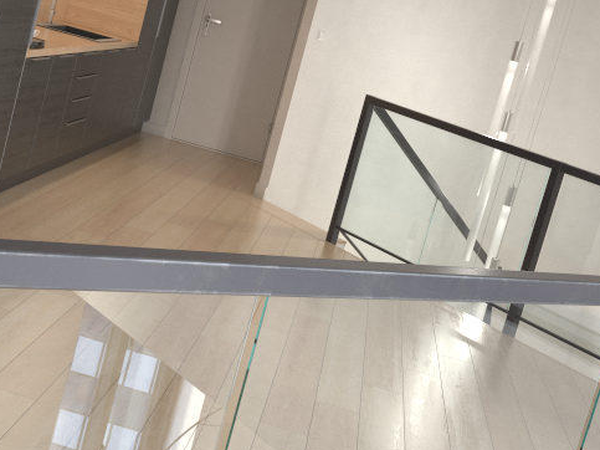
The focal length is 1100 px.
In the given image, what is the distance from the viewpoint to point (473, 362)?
82.5 inches

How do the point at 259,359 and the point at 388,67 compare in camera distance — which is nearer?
the point at 259,359

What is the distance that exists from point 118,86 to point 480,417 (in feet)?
20.8

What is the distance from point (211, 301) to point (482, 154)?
16.3 feet

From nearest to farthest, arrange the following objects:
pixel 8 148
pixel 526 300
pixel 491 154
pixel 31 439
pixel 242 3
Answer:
1. pixel 31 439
2. pixel 526 300
3. pixel 8 148
4. pixel 491 154
5. pixel 242 3

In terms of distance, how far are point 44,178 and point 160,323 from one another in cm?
546

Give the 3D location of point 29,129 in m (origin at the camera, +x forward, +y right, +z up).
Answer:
(6.23, -1.55, 0.54)

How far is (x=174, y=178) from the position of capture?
799 cm

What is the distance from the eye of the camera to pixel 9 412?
147cm

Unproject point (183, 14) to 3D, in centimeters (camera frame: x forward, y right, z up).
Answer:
(949, -102, 184)

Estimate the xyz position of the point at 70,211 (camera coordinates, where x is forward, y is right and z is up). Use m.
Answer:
(6.20, -1.30, 0.07)

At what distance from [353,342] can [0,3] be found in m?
3.86

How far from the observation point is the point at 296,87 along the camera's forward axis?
795cm

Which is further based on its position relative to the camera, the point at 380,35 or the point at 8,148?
the point at 380,35

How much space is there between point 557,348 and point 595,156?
7485 millimetres

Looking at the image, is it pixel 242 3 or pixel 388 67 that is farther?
pixel 242 3

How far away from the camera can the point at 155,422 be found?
1.64 m

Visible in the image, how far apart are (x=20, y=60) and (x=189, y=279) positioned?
4461mm

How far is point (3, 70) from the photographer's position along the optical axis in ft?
18.0

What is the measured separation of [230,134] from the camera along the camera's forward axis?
965 centimetres

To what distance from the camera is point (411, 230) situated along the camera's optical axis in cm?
679

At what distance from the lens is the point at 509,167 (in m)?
6.27

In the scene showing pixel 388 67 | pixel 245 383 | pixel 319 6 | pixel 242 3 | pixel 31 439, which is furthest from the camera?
pixel 242 3
